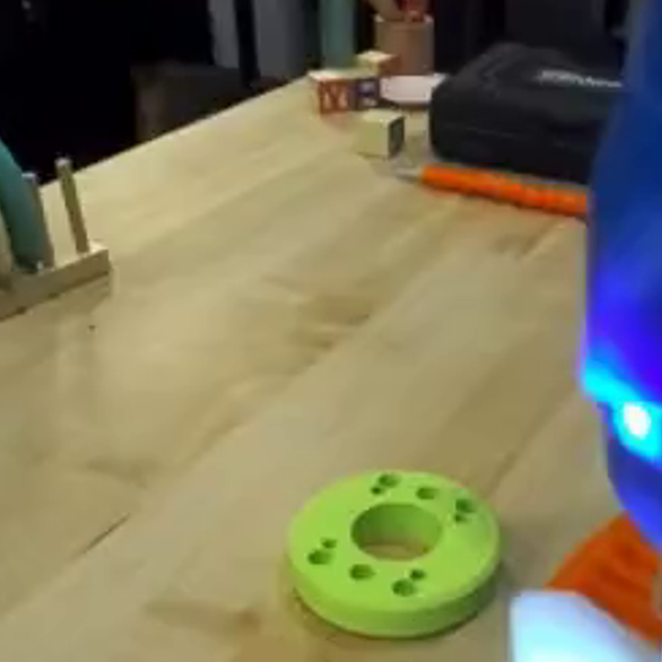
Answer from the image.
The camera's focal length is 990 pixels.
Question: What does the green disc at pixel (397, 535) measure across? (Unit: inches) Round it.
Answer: 3 inches

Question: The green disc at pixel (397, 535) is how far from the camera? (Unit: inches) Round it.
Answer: 17 inches

